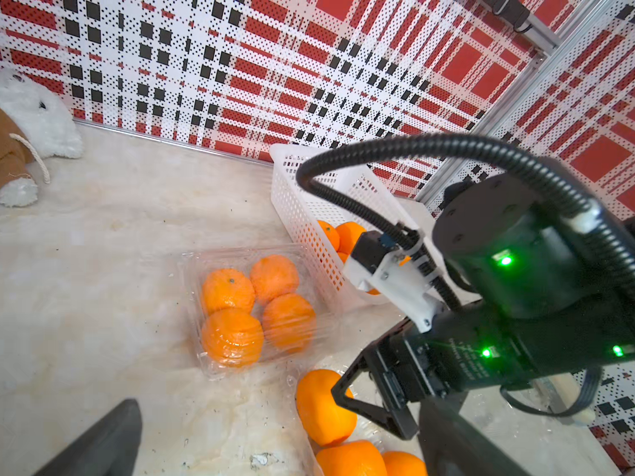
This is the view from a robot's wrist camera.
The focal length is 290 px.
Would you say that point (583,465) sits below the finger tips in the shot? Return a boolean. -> True.
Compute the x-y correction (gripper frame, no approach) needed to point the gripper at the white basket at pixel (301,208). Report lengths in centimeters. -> Right by 3.8 cm and down by 6.5 cm.
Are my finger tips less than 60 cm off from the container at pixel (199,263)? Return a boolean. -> True
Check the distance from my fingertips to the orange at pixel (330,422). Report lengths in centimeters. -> About 24.9 cm.
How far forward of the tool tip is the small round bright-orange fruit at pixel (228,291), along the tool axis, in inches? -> About 9.4 in.
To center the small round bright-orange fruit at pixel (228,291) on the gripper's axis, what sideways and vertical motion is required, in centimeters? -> Left by 6.4 cm and down by 11.7 cm.
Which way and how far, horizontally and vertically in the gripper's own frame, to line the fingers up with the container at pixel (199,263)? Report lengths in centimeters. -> Left by 12.2 cm and down by 12.6 cm.
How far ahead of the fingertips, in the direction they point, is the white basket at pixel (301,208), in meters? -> About 0.391 m.
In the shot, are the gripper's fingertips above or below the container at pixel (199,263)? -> Below.
